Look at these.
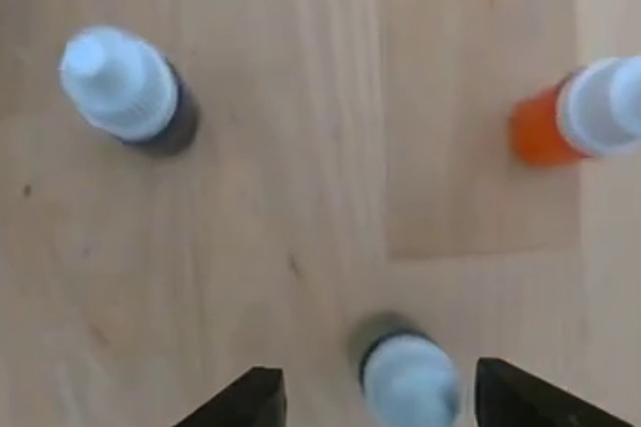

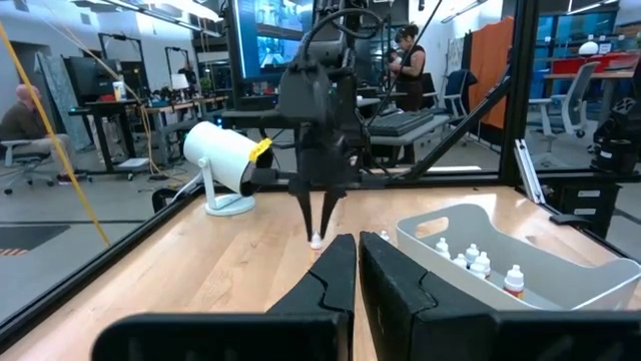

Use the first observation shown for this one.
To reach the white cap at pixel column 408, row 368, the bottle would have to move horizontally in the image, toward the right.
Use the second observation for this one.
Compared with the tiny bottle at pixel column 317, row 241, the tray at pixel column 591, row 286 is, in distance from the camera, closer.
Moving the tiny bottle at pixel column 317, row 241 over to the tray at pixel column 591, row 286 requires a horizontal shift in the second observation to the right.
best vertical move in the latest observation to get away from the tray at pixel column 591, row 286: up
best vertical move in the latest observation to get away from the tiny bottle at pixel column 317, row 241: up
